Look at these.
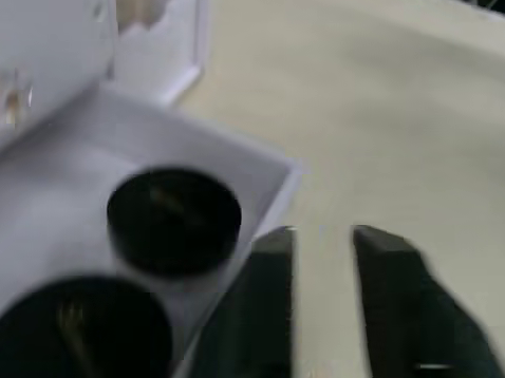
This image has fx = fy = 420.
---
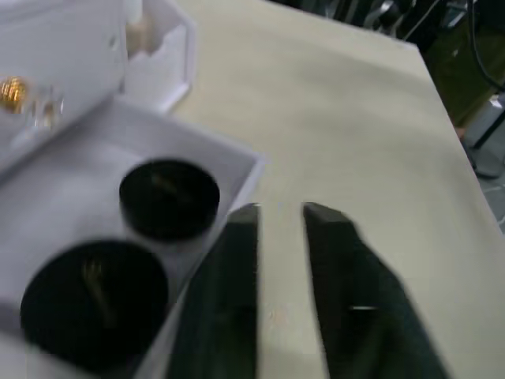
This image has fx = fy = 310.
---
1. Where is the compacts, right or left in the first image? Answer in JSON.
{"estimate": "left"}
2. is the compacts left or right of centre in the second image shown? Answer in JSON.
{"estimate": "left"}
